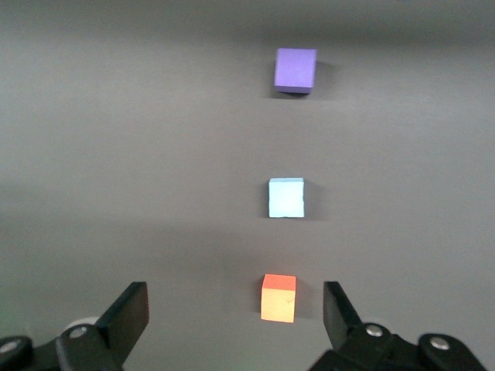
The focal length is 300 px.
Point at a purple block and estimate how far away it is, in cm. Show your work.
Position in the image: (296, 63)
Opposite edges: (293, 92), (296, 49)
Apparent span = √((296 - 293)² + (92 - 49)²) = 43 px
Real span ≈ 6.9 cm
Depth = focal length · real span / apparent span = 300 · 6.9 / 43 = 48.1 cm
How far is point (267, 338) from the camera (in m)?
0.61
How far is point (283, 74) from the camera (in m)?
0.50
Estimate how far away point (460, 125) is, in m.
0.51
